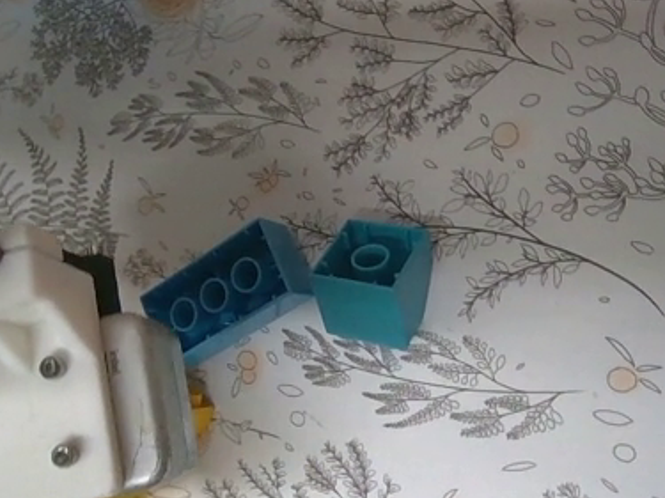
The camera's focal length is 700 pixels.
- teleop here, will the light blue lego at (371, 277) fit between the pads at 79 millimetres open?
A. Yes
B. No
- A
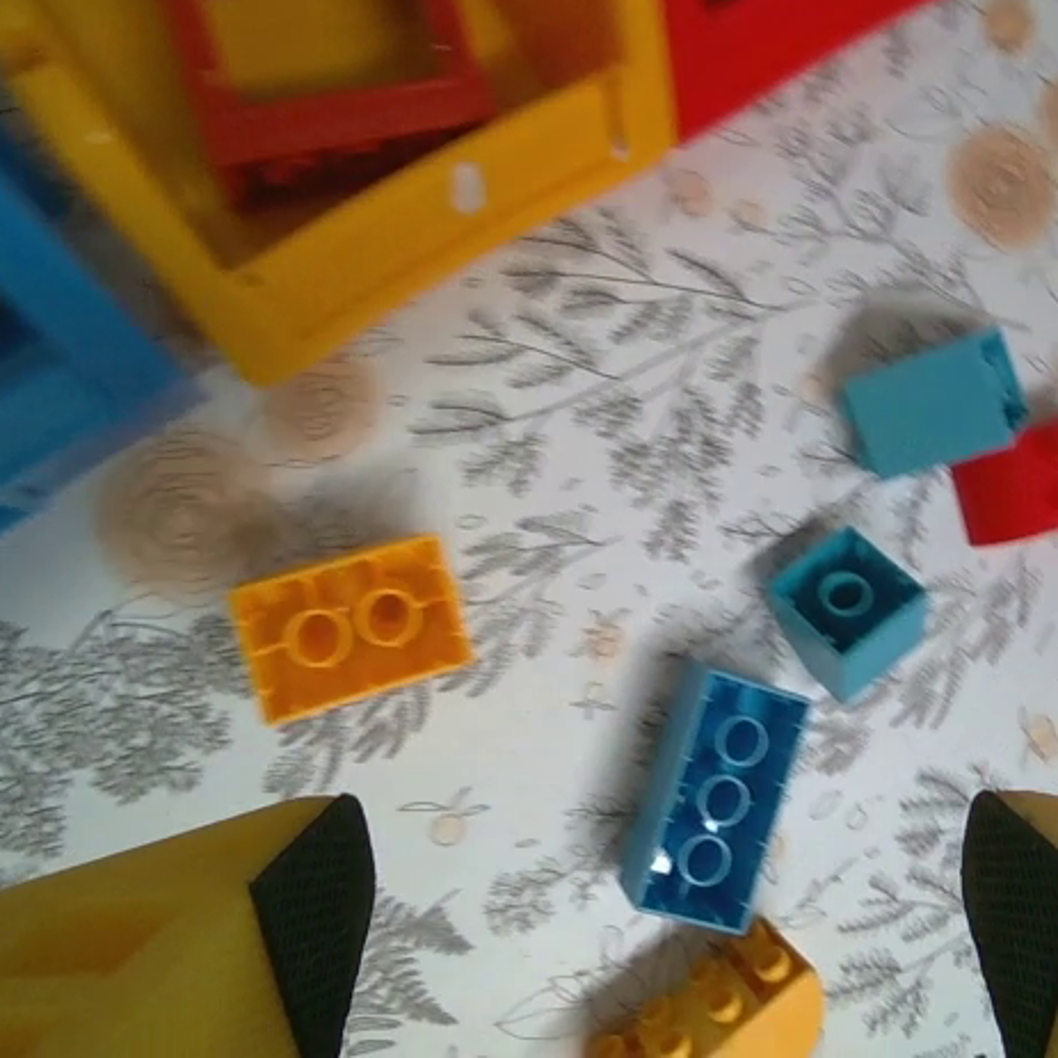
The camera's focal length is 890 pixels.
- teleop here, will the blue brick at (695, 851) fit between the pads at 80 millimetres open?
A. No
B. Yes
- B
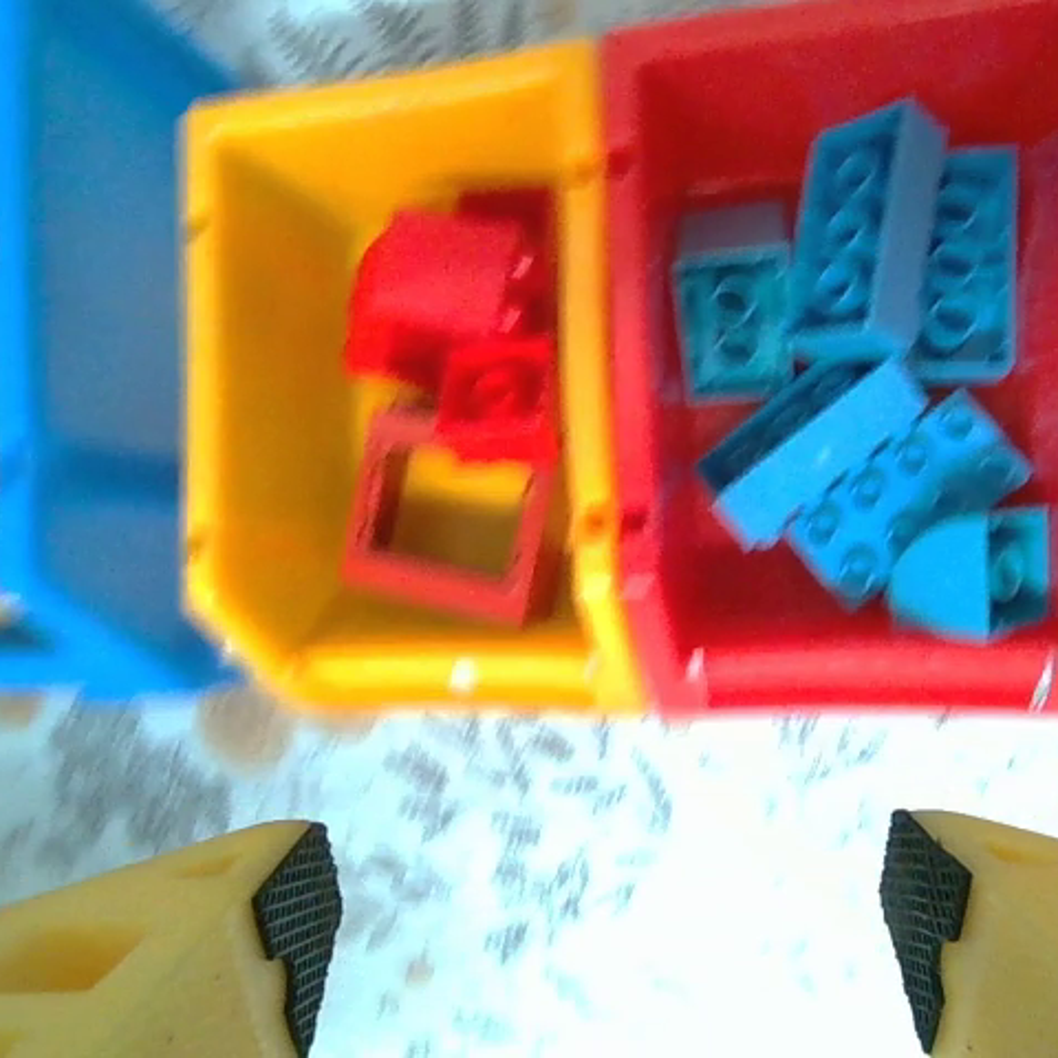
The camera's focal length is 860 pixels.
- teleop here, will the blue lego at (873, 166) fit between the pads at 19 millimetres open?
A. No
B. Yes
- A
